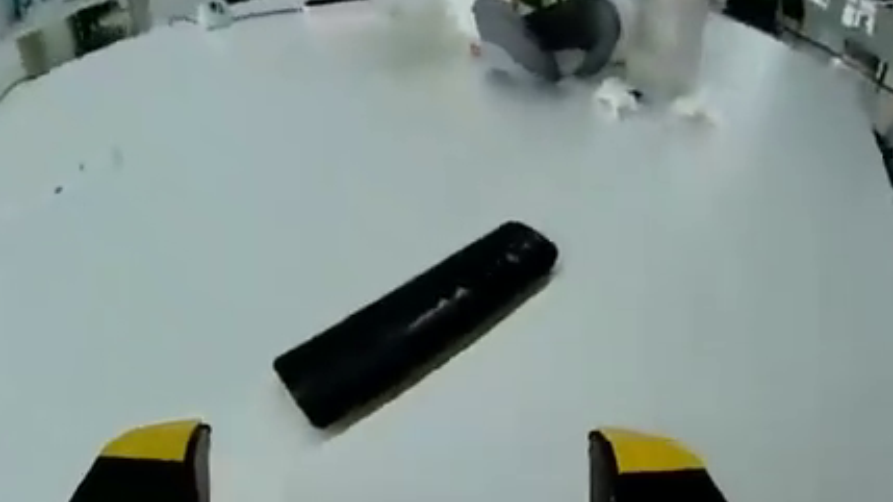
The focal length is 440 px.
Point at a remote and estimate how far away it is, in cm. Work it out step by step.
Pixel: (419, 321)
Edge pixels: (401, 285), (445, 359)
Span in pixels = √((445 - 401)² + (359 - 285)²) = 86 px
Actual span ≈ 4.1 cm
Depth = focal length × actual span / span in pixels = 440 × 4.1 / 86 = 21.0 cm
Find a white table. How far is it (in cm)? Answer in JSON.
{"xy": [134, 215], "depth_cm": 27.3}
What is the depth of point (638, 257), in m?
0.24
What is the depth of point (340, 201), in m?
0.28
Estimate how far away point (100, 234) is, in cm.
25.7
